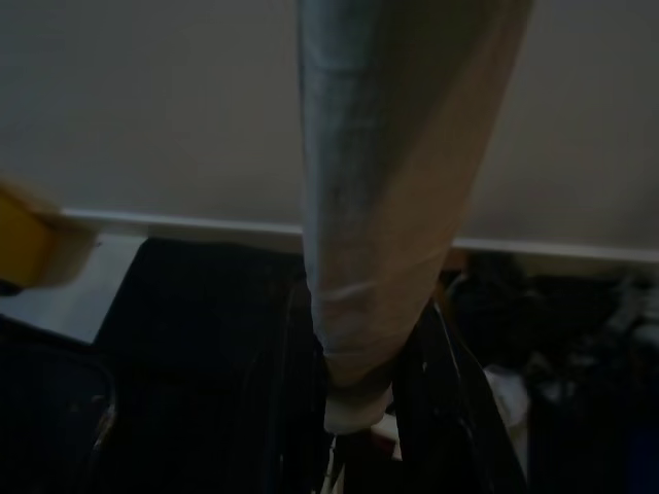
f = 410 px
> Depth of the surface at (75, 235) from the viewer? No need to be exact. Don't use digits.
Eighty-one centimetres
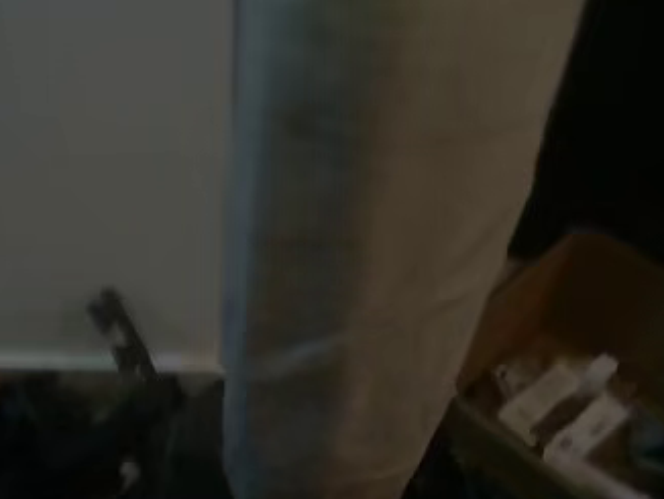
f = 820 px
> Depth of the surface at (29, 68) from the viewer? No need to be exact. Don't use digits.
Forty-two centimetres
